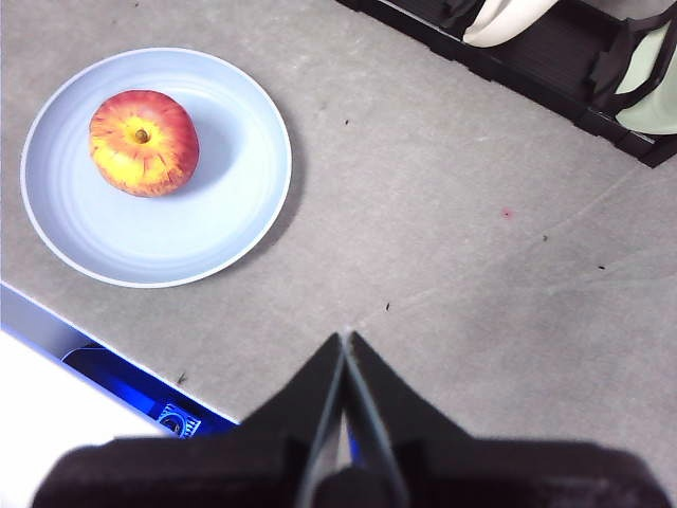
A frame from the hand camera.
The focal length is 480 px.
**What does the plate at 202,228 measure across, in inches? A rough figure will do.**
8 inches

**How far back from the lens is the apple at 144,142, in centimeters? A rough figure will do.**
The depth is 31 centimeters.

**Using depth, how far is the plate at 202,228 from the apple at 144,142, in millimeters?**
Roughly 81 millimeters in a straight line.

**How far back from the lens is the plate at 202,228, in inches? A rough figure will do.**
It's 15 inches away.

